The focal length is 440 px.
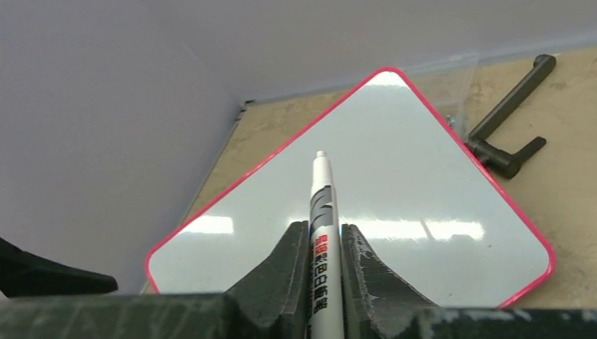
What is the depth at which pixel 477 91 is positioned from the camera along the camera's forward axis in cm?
67.6

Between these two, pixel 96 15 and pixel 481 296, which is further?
pixel 96 15

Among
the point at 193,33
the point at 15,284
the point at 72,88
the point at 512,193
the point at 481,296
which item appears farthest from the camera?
the point at 193,33

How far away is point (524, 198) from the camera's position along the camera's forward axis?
20.59 inches

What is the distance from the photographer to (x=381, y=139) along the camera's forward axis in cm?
50.7

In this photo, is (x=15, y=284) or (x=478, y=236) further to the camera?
(x=478, y=236)

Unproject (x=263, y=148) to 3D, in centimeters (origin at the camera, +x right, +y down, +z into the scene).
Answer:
(-7.4, -4.6, 94.2)

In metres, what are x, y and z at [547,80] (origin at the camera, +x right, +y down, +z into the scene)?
(0.368, -0.131, 0.607)

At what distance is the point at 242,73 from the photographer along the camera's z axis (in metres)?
1.041

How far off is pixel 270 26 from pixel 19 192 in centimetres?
54.3

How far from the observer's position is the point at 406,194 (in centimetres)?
48.8

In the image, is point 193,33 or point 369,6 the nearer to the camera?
point 369,6

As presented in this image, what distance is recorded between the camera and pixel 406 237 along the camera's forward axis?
0.481 m

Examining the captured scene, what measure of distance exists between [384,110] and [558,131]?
0.811 ft

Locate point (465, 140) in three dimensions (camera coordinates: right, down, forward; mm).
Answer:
(239, -41, 601)

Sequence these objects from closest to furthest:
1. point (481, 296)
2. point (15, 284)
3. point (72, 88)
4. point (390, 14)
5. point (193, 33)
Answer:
1. point (15, 284)
2. point (481, 296)
3. point (390, 14)
4. point (72, 88)
5. point (193, 33)

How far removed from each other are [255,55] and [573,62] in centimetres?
62.7

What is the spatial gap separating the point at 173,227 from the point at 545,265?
2.574ft

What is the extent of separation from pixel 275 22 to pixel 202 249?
19.56 inches

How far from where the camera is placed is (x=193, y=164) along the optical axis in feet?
3.427

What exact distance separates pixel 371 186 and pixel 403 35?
380mm

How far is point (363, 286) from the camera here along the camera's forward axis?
8.7 cm

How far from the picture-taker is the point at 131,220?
0.930 m
